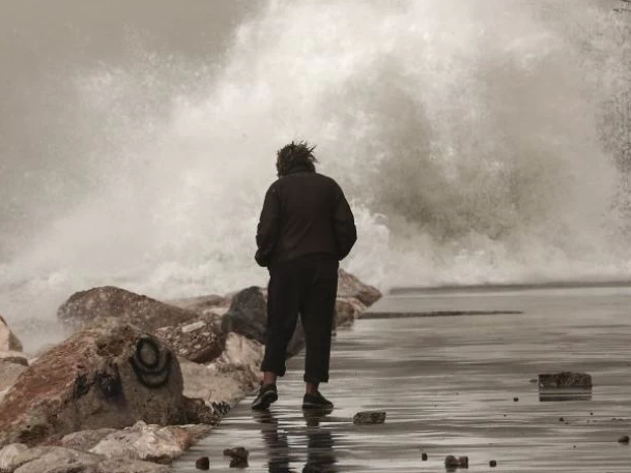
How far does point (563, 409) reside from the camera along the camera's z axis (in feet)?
48.4

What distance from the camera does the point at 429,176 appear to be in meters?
60.1

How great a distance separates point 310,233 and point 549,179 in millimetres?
46237

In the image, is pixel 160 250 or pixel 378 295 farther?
pixel 160 250

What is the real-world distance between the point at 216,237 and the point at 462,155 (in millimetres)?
7576

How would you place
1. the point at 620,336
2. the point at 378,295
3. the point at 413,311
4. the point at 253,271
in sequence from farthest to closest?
the point at 253,271 → the point at 378,295 → the point at 413,311 → the point at 620,336

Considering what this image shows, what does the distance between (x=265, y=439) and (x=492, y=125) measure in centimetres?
4873

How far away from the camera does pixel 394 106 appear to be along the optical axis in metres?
61.0

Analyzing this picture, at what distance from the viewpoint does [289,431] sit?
13.7 m

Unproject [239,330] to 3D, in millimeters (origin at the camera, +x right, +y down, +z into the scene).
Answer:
(-798, 995, 25674)

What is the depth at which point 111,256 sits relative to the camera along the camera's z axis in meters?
61.3

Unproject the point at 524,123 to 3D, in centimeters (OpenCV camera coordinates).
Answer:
(531, -286, 6177)

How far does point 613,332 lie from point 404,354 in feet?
13.3

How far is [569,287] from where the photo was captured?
142 ft

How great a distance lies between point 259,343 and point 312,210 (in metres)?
8.71

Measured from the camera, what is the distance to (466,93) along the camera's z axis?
61.4m

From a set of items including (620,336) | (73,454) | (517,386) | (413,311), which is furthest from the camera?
(413,311)

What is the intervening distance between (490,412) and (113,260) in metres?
46.5

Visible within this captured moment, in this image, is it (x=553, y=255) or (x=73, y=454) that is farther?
(x=553, y=255)

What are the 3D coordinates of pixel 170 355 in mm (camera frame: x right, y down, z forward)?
(-914, 751, 15325)

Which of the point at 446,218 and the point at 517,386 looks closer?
the point at 517,386

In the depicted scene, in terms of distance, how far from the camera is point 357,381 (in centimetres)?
1795

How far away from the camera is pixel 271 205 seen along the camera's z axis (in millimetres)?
15215
